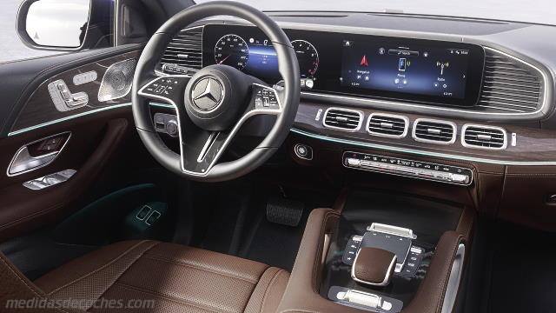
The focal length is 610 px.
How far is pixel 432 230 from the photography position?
1.99 meters

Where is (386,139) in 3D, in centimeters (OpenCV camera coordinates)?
(35, -5, 196)

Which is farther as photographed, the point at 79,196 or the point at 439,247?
the point at 79,196

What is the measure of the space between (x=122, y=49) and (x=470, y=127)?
4.15ft

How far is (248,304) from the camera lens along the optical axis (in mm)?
1648

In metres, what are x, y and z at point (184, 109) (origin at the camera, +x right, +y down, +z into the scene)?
(-0.27, -0.14, 1.76)

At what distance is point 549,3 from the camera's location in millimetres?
2127

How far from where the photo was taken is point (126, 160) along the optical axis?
2.38 metres

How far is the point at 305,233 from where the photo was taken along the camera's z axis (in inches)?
72.0

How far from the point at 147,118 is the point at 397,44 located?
2.68 feet

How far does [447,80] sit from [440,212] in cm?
46

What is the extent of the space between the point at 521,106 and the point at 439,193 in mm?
407

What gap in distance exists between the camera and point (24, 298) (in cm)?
83

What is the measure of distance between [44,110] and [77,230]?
49 cm

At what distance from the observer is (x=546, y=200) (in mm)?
1916

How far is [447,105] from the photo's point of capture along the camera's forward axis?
1.92 m

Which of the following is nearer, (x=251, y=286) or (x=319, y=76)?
(x=251, y=286)

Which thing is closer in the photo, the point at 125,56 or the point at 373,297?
the point at 373,297

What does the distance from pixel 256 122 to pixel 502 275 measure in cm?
116

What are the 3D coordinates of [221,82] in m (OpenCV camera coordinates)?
(-0.16, -0.21, 1.68)

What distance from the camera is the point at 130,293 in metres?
1.67
